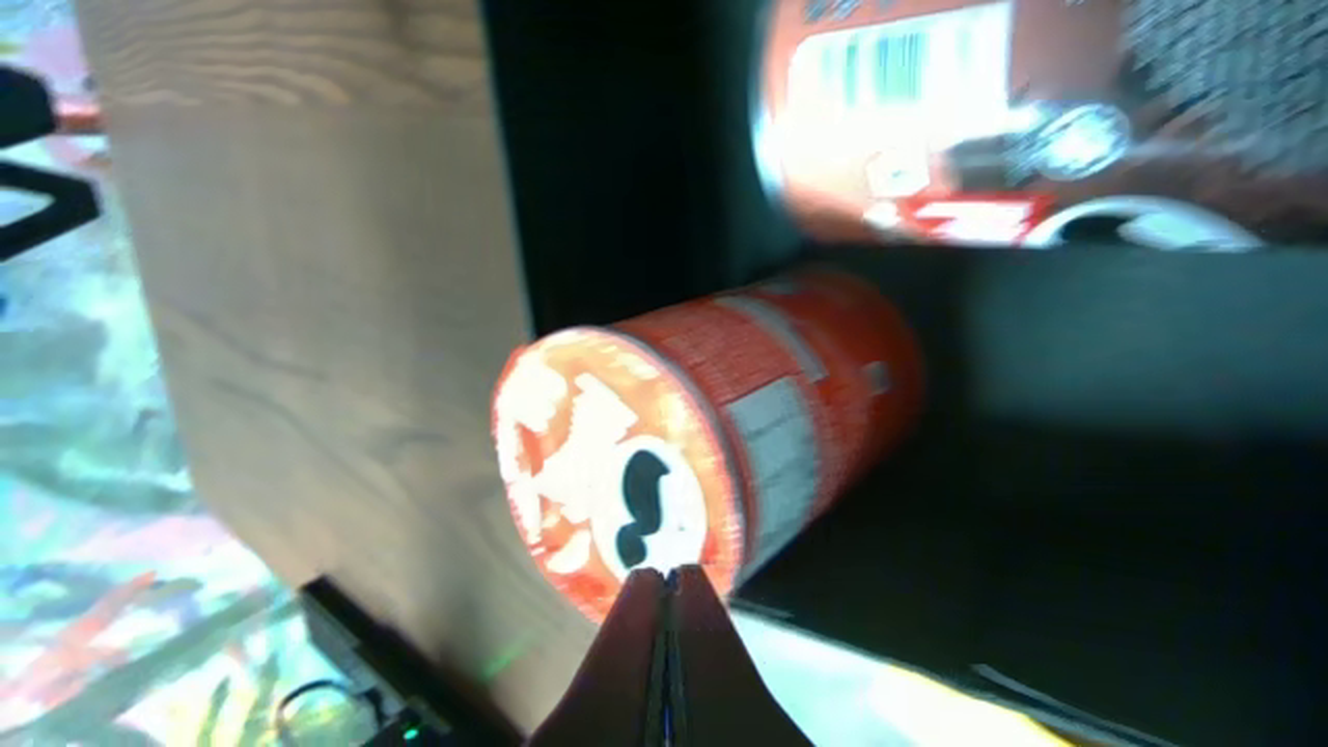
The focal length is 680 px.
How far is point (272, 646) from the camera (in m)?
1.25
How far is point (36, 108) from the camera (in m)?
0.19
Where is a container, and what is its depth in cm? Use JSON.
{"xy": [694, 418], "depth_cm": 12.9}
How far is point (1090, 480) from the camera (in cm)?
17.5
